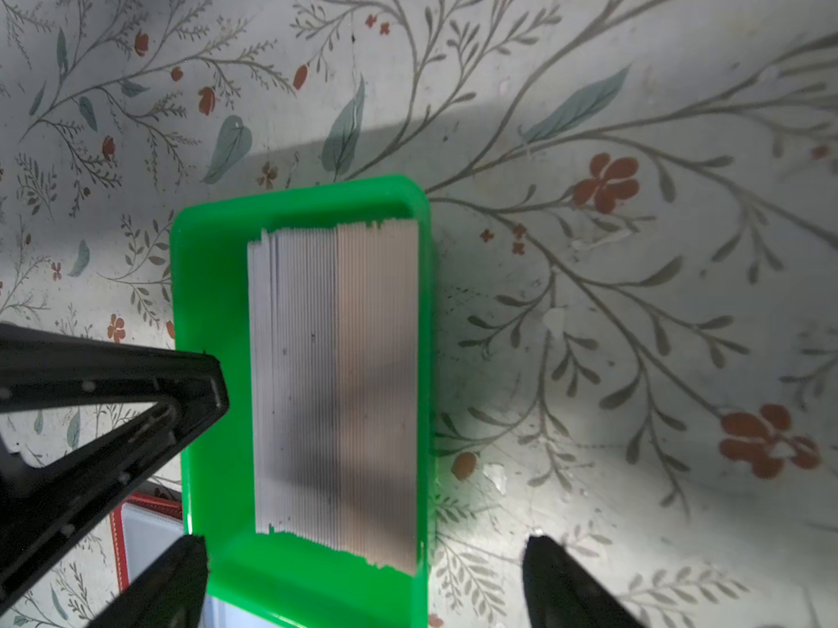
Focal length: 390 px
Depth aside, aligning with the tray near (203, 269) needs a move of 58 millimeters left and 45 millimeters up.
The forward distance from the fingertips along the approach axis to the tray near (203, 269) is 75 millimeters.
